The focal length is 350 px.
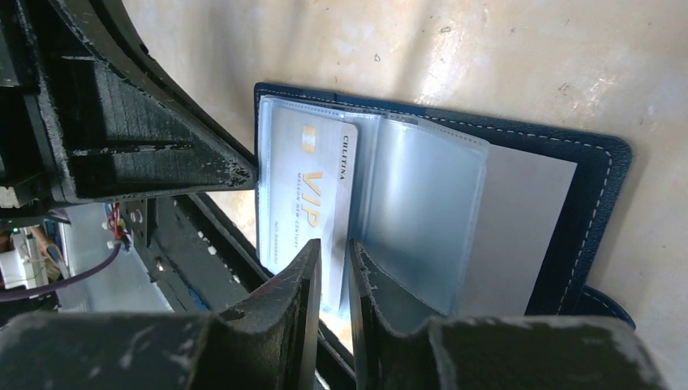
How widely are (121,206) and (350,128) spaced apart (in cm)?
33.8

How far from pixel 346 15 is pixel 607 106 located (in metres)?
0.10

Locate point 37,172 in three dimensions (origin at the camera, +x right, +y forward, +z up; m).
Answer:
(-0.129, 0.146, 0.010)

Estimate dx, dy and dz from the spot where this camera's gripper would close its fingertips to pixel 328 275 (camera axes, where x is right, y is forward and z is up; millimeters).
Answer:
(-3, 12, -15)

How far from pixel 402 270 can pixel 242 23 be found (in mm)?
152

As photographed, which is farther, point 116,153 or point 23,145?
point 116,153

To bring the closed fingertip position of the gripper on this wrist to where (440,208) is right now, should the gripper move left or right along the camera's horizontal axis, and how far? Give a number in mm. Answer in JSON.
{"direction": "right", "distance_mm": 38}

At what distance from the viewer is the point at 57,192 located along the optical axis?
0.15 m

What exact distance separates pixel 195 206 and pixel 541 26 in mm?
263

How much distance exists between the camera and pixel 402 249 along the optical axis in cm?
13.8

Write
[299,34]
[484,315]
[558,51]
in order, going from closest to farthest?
[558,51], [484,315], [299,34]

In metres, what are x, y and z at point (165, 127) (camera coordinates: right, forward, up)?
(-0.083, 0.161, 0.032)

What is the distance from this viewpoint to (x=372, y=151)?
5.44 inches

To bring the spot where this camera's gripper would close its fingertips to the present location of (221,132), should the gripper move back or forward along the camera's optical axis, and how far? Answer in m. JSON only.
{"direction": "forward", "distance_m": 0.027}

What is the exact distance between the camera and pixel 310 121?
15.1 cm

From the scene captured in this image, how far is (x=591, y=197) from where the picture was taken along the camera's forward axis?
0.305 feet

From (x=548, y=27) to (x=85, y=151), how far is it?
0.18 meters

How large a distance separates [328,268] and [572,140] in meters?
0.11

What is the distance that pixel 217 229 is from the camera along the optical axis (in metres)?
0.27

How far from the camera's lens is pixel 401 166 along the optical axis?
0.431 ft

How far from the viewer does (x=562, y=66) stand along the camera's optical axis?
94mm

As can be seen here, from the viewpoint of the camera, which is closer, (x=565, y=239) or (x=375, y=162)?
(x=565, y=239)

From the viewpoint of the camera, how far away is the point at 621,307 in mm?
96

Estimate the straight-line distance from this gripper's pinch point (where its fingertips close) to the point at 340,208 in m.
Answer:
0.02

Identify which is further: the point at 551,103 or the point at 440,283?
the point at 440,283

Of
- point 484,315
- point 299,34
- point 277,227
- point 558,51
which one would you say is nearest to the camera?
point 558,51

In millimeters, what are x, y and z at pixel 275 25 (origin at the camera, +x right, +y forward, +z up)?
(-33, 169, 83)
